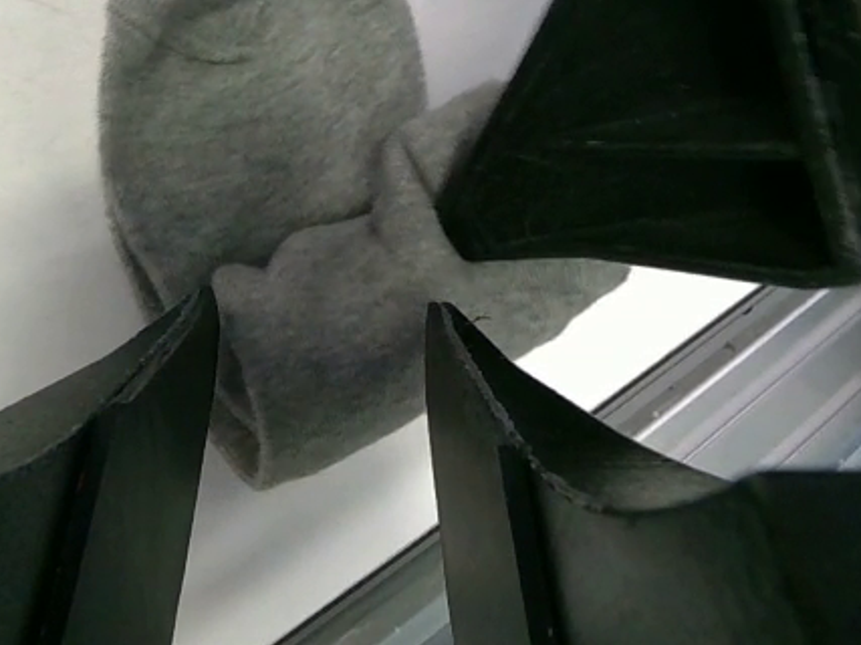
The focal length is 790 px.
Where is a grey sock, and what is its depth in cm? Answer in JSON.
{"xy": [263, 65], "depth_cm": 17.4}
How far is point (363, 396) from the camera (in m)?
0.160
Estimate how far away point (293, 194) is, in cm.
17.9
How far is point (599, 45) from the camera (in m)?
0.124
